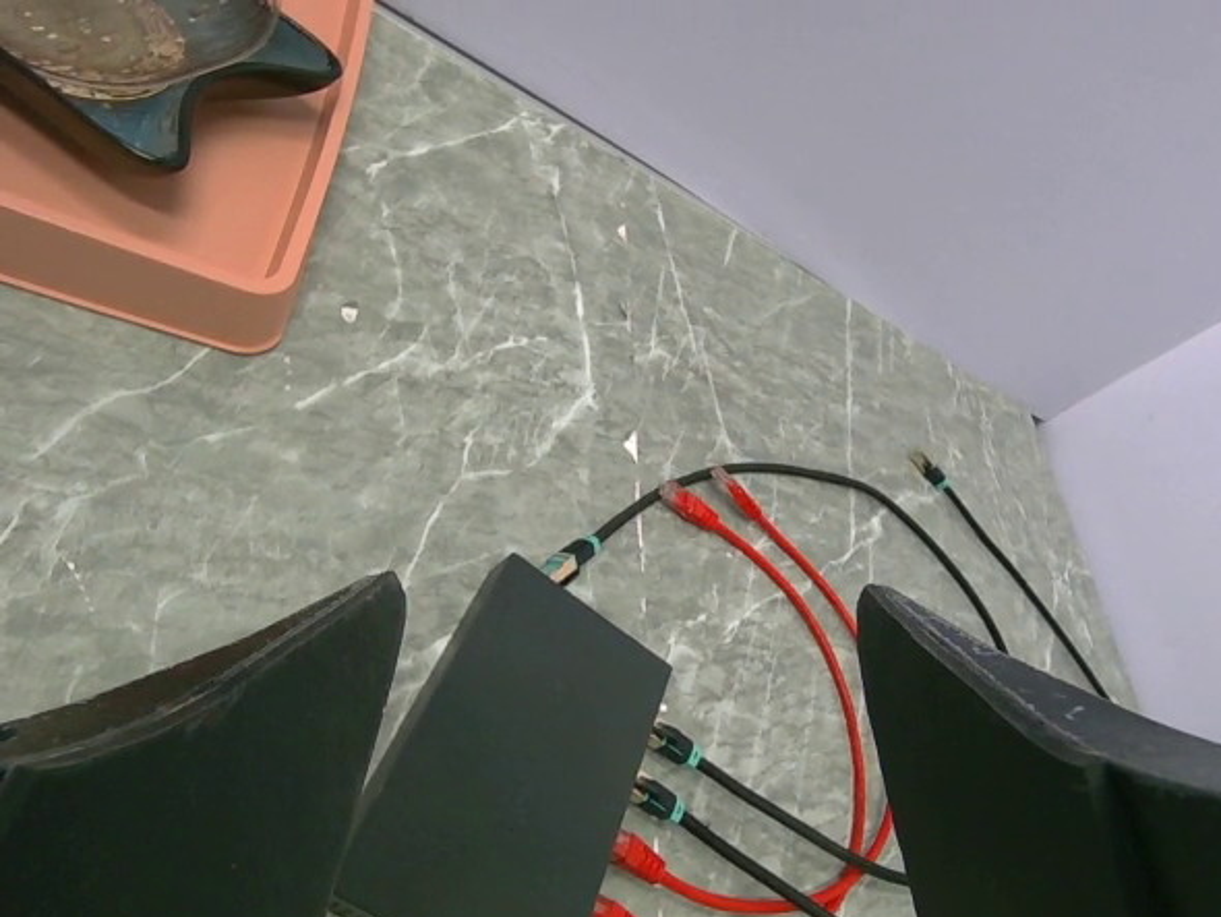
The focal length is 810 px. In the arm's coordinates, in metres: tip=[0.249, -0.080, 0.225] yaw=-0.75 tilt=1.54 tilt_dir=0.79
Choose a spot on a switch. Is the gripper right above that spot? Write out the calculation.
Switch: pixel (505, 787)
Spot straight below the gripper: (276, 836)
Error right in the image: about 0.074 m
Error up in the image: about 0.026 m
Image right, in the arm's axes = (cos(yaw), sin(yaw)) = (cos(-0.75), sin(-0.75)) = (0.732, -0.682)
Image up, in the arm's axes = (-sin(yaw), cos(yaw)) = (0.682, 0.732)
Move = error right * image right + error up * image up = 0.074 * (0.732, -0.682) + 0.026 * (0.682, 0.732) = (0.072, -0.031) m
Target = tip + move = (0.249, -0.080) + (0.072, -0.031) = (0.321, -0.111) m
Length of the move = sqrt(0.072^2 + (-0.031)^2) = 0.078 m
Lined up (within 0.02 m)? 0.078 >= 0.02, so no
